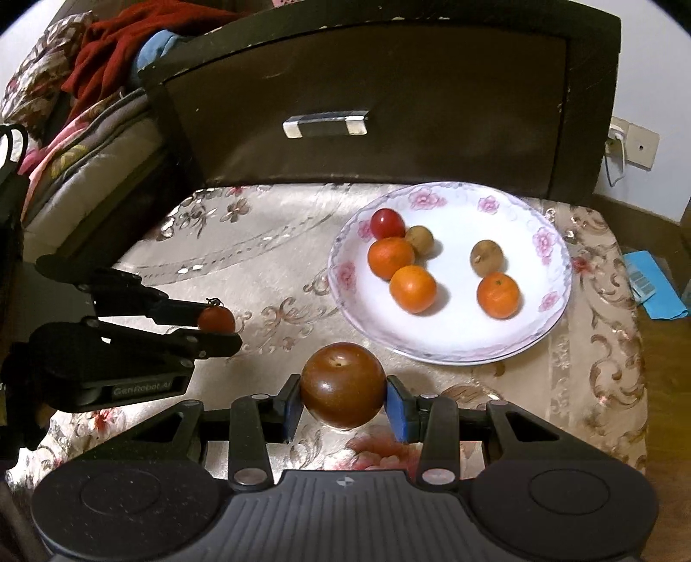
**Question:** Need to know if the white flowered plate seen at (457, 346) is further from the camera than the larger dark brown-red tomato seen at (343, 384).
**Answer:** Yes

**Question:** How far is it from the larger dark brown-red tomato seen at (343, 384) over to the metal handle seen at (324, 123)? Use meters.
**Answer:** 0.263 m

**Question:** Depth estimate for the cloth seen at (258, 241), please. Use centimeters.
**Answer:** 32.9 cm

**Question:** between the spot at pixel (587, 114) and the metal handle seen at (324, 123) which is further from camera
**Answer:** The metal handle seen at (324, 123)

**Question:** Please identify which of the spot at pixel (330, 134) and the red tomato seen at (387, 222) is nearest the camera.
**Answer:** The red tomato seen at (387, 222)

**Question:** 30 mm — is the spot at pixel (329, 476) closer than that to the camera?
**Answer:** No

